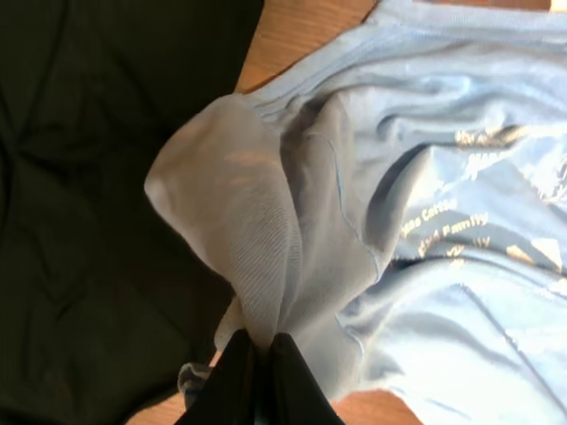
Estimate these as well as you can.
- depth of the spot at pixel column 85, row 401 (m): 0.346
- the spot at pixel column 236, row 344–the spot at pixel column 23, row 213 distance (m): 0.302
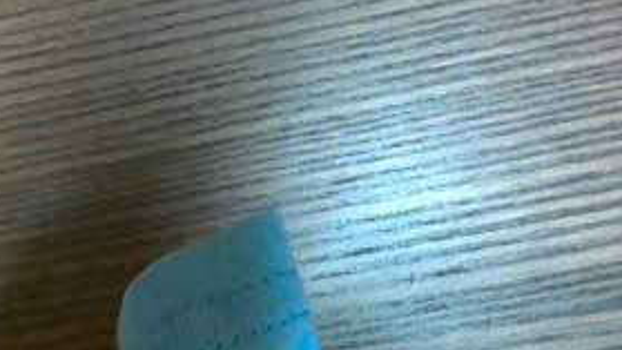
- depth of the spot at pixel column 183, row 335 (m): 0.103
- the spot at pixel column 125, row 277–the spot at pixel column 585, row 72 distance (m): 0.113
